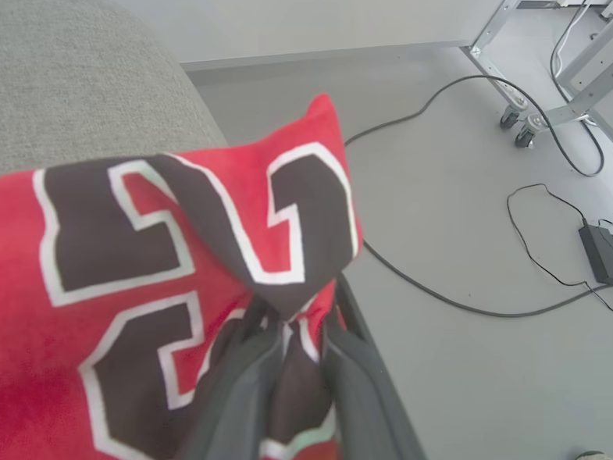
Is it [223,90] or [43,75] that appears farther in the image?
[223,90]

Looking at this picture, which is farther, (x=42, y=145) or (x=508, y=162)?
(x=508, y=162)

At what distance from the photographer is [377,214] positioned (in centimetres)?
57.8

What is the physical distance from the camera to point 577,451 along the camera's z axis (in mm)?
476

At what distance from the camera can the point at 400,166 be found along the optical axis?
2.105 ft

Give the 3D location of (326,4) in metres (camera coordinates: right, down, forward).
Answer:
(0.032, -0.363, 0.602)

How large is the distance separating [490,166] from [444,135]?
0.098 metres

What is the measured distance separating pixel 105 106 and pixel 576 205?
784 mm

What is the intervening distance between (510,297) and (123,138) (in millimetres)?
554

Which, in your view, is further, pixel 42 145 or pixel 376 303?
pixel 376 303

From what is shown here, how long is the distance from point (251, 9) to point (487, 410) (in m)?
0.624

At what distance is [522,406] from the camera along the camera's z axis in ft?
1.599

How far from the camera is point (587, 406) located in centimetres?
51.1

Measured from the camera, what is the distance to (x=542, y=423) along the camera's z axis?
48.3 centimetres

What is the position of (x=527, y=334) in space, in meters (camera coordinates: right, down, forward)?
(0.305, 0.144, 0.541)

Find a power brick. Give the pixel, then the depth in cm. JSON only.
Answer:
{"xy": [601, 255], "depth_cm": 63.4}

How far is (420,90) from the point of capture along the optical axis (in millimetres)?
766

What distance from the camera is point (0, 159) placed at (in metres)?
0.182
